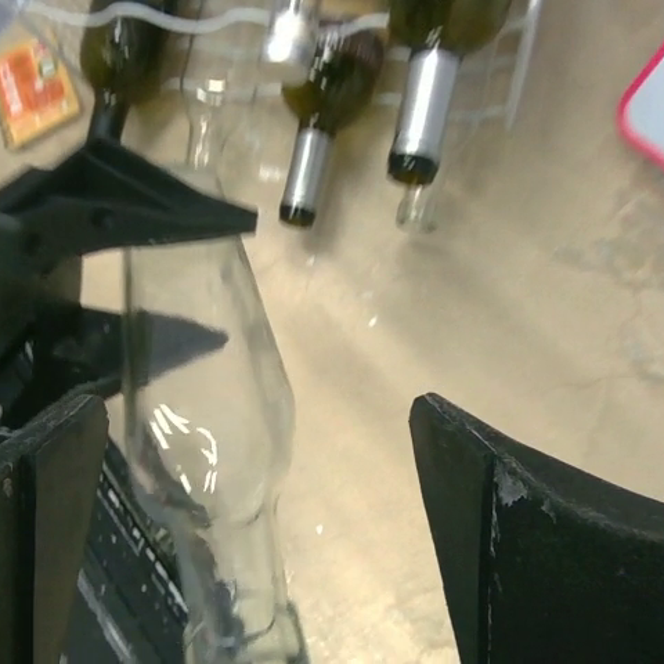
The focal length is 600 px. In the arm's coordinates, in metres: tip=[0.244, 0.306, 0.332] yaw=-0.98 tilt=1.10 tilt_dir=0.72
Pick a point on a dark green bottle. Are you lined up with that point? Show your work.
Dark green bottle: at (446, 28)
Going straight down, the gripper lands at: (371, 437)
Gap right in the image ≈ 0.063 m
Gap up in the image ≈ 0.219 m
Image right, in the arm's axes = (cos(yaw), sin(yaw)) = (cos(-0.98), sin(-0.98)) = (0.557, -0.830)
Image up, in the arm's axes = (-sin(yaw), cos(yaw)) = (0.830, 0.557)
Move = gap right × image right + gap up × image up = 0.063 × (0.557, -0.830) + 0.219 × (0.830, 0.557) = (0.217, 0.070) m
New position = tip + move = (0.244, 0.306) + (0.217, 0.070) = (0.461, 0.376) m
Length of the move = √(0.217² + 0.070²) = 0.228 m
Lined up (within 0.02 m)? 0.228 ≥ 0.02, so no
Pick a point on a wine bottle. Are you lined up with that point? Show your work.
Wine bottle: at (328, 100)
Going straight down, the gripper lands at: (371, 437)
Gap right in the image ≈ -0.017 m
Gap up in the image ≈ 0.247 m
Image right, in the arm's axes = (cos(yaw), sin(yaw)) = (cos(-0.98), sin(-0.98)) = (0.557, -0.830)
Image up, in the arm's axes = (-sin(yaw), cos(yaw)) = (0.830, 0.557)
Move = gap right × image right + gap up × image up = -0.017 × (0.557, -0.830) + 0.247 × (0.830, 0.557) = (0.196, 0.152) m
New position = tip + move = (0.244, 0.306) + (0.196, 0.152) = (0.440, 0.458) m
Length of the move = √(0.196² + 0.152²) = 0.248 m
Lined up (within 0.02 m)? 0.248 ≥ 0.02, so no
